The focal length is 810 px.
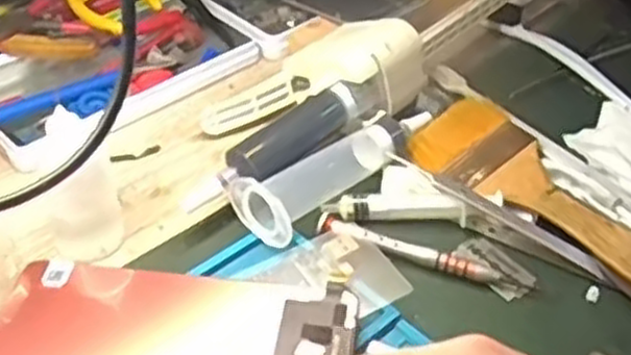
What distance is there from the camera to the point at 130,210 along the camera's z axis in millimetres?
440

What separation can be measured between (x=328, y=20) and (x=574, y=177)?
20.7 centimetres

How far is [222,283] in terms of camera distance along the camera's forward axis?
1.244 feet

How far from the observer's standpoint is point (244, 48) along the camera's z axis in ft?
1.77

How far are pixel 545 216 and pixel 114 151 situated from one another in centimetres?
24.4

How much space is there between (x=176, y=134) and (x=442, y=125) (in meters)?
0.16

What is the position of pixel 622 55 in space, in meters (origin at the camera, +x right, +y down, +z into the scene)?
(0.205, -0.082, 0.535)

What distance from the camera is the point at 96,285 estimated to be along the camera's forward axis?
38.0 centimetres

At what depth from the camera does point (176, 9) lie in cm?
58.0

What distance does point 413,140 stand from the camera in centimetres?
46.1

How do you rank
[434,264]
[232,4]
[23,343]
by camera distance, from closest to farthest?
[23,343]
[434,264]
[232,4]

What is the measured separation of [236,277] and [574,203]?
18.0 centimetres

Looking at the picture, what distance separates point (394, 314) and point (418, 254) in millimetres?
40

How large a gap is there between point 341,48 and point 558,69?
0.15m

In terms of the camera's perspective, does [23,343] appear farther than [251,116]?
No

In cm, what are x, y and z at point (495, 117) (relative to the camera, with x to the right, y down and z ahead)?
(10.6, -3.6, 47.3)

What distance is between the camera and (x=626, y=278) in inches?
15.21

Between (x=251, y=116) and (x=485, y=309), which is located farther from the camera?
(x=251, y=116)

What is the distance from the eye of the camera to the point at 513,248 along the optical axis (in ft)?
1.36

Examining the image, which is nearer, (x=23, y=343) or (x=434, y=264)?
(x=23, y=343)

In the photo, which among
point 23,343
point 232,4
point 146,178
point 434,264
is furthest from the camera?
point 232,4

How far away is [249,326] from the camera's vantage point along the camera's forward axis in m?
0.36

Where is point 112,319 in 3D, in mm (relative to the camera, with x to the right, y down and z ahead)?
(-91, 64, 368)
